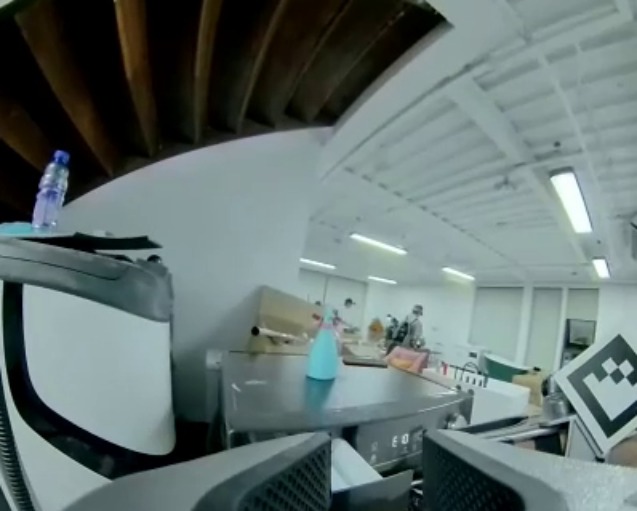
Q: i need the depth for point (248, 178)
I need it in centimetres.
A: About 183.1 centimetres
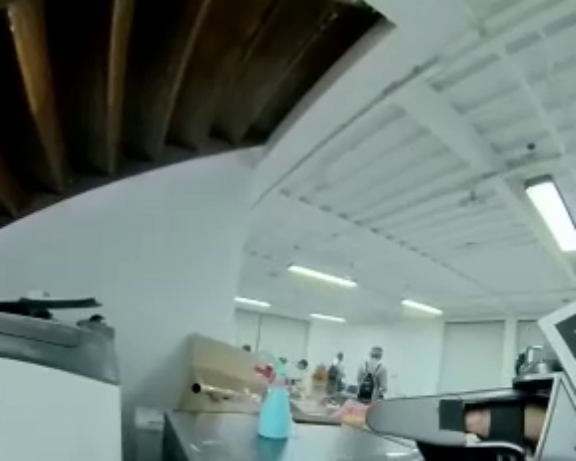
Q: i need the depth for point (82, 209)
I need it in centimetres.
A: About 161.3 centimetres
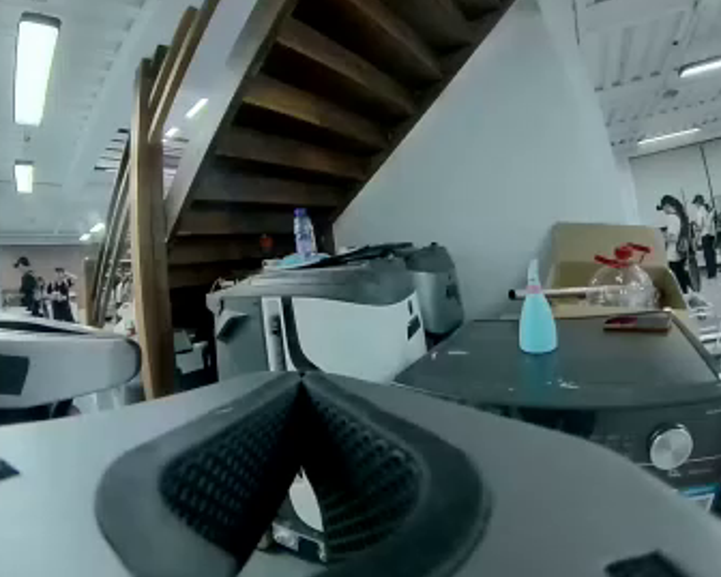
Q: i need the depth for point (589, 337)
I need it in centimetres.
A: About 74.5 centimetres
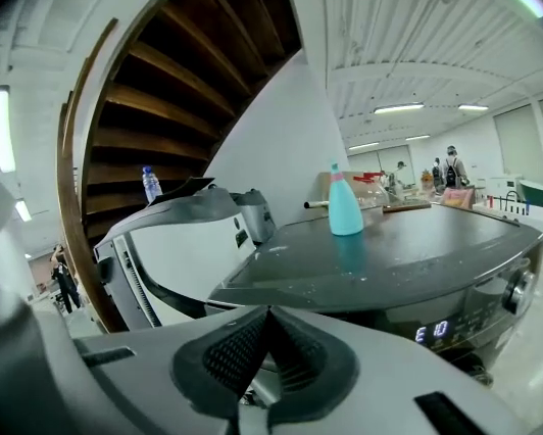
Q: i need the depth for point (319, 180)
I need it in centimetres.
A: About 150.4 centimetres
